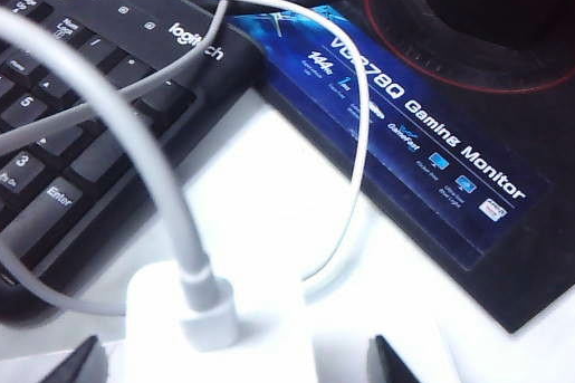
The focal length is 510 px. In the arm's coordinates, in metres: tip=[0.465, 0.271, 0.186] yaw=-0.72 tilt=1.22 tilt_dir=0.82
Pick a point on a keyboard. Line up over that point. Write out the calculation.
Keyboard: pixel (59, 195)
Where the gripper would land: (238, 344)
Error right in the image: about -0.067 m
Error up in the image: about 0.066 m
Image right, in the arm's axes = (cos(yaw), sin(yaw)) = (cos(-0.72), sin(-0.72)) = (0.752, -0.659)
Image up, in the arm's axes = (-sin(yaw), cos(yaw)) = (0.659, 0.752)
Move = error right * image right + error up * image up = -0.067 * (0.752, -0.659) + 0.066 * (0.659, 0.752) = (-0.007, 0.094) m
Target = tip + move = (0.465, 0.271) + (-0.007, 0.094) = (0.458, 0.365) m
Length of the move = sqrt((-0.007)^2 + 0.094^2) = 0.094 m
Lined up before moving (within 0.02 m)? 0.094 >= 0.02, so no
